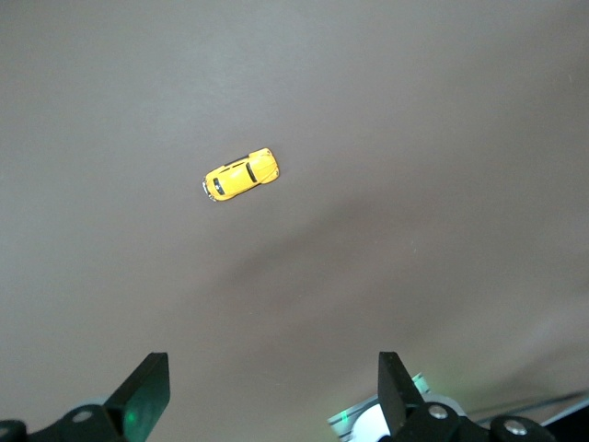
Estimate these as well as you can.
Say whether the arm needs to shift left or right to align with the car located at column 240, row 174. left
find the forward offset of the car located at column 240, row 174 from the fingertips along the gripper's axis approximately 13.3 in
